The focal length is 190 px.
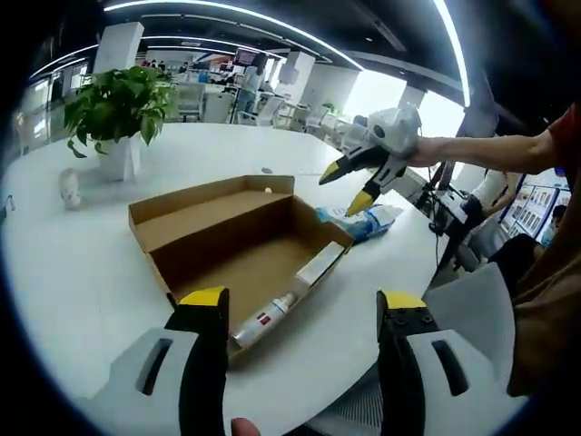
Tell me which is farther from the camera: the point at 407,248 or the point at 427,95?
the point at 427,95

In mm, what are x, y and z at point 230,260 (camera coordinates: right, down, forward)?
(-120, 85, 313)

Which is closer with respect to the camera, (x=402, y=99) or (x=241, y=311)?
(x=241, y=311)

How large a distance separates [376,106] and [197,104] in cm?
472.2

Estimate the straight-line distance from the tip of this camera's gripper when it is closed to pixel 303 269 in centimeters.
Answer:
15.6

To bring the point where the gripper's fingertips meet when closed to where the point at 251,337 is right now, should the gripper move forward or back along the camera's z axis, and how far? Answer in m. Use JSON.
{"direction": "forward", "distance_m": 0.074}

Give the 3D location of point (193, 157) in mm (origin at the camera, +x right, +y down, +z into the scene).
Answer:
(-352, -179, 558)

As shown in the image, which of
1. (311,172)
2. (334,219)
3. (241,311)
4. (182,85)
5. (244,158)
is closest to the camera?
(241,311)

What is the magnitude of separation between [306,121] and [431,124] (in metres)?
3.411

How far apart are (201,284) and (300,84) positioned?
6924 mm

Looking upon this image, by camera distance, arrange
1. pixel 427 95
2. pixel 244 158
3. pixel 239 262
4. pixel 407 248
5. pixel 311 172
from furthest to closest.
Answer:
pixel 427 95
pixel 311 172
pixel 244 158
pixel 407 248
pixel 239 262

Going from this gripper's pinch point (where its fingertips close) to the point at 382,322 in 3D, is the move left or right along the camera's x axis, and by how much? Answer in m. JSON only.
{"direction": "right", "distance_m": 0.047}

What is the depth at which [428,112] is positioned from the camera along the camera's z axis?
3.827 m

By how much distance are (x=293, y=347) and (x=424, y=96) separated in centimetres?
593.5

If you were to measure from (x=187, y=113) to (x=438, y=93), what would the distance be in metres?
5.840

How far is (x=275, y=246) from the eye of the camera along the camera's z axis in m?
0.377

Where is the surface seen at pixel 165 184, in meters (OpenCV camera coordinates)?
(-0.343, -0.068, 0.406)

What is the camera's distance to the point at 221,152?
65.3cm

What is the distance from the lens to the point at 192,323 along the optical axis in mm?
62

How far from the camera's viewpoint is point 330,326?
10.77 inches

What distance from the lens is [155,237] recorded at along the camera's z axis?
21.3 centimetres

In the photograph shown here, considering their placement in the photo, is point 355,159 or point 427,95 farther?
point 427,95

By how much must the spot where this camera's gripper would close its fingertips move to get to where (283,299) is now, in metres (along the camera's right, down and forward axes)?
(-0.020, 0.080, 0.139)

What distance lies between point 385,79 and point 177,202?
6.222 meters

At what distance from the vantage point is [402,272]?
441 mm

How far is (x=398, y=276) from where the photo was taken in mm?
422

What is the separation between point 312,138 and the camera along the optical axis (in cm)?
128.5
